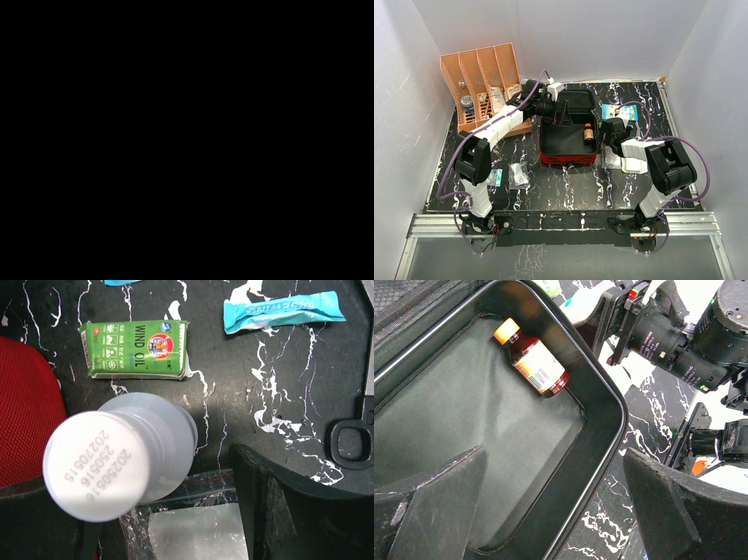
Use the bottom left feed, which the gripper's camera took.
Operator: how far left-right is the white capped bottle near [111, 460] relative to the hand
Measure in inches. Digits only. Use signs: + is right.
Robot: -0.5
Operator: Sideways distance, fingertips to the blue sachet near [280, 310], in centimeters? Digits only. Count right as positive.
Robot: 6.7
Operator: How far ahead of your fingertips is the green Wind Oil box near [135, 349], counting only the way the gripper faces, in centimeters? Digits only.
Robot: 3.7
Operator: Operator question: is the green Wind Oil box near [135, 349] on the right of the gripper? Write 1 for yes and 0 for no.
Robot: 0
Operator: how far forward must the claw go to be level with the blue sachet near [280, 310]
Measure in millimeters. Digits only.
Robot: 60
